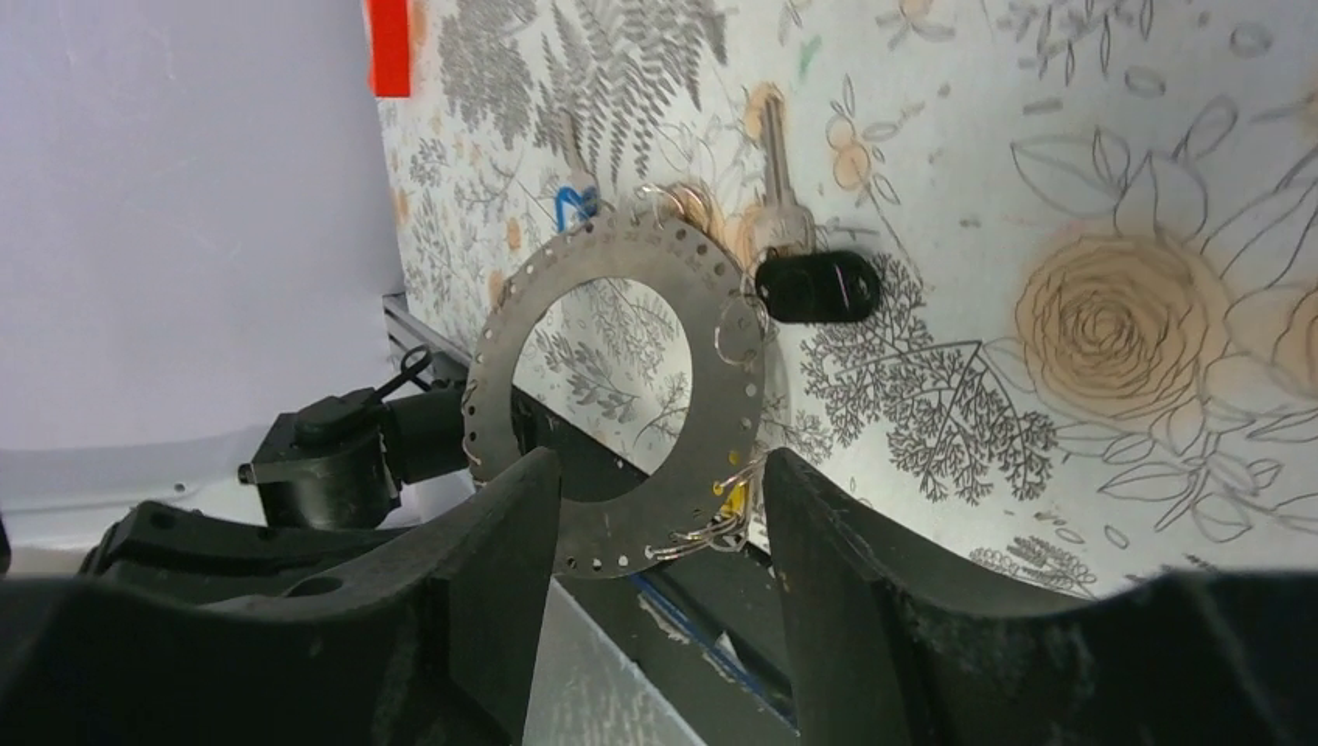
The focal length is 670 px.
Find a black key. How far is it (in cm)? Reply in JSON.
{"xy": [816, 288], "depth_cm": 19.5}
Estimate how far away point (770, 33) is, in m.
0.199
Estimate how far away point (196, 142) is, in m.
0.613
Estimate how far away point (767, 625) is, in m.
0.264
